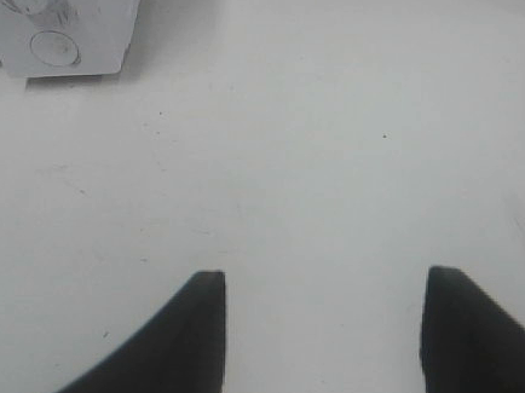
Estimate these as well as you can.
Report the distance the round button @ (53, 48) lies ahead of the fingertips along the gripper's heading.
39.0 cm
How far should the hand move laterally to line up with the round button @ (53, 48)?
Left: 20.9 cm
